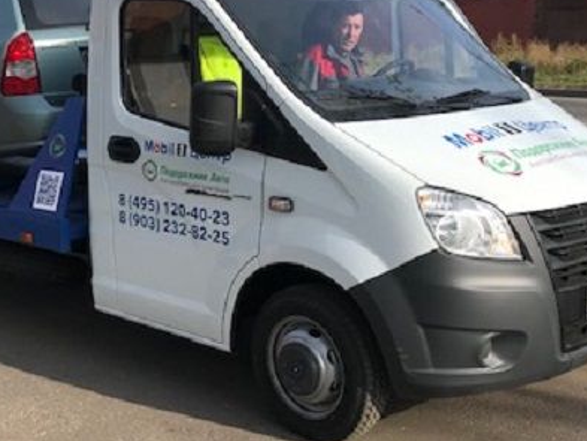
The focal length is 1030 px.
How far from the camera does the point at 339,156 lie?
4028 millimetres

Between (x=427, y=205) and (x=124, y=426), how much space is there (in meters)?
1.67

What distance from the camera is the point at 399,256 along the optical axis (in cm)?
392

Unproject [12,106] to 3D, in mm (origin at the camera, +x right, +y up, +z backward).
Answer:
(-1610, 652, -5780)

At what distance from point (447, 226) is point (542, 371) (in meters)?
0.71

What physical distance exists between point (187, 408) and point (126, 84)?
4.99 feet

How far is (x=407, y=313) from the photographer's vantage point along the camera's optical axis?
394cm

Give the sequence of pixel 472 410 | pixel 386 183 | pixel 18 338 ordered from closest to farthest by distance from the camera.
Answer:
pixel 386 183
pixel 472 410
pixel 18 338

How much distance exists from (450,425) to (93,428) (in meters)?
1.55

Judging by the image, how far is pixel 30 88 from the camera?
5.79 meters

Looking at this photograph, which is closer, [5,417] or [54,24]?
[5,417]

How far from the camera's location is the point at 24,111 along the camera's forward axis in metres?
5.76

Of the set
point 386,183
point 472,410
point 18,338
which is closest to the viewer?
point 386,183

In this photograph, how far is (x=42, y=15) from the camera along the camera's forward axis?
19.5 ft

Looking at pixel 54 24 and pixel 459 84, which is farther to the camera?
pixel 54 24

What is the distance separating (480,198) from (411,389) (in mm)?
777

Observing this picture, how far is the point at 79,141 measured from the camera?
16.5 feet

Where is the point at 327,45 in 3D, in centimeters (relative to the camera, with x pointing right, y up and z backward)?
(15, 77, -456)

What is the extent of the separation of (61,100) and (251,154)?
200 centimetres

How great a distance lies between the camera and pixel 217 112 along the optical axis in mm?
4113

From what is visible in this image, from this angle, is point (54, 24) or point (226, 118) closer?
point (226, 118)

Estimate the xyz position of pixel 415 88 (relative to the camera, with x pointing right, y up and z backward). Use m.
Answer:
(0.54, 0.58, -4.63)

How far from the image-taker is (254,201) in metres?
4.28
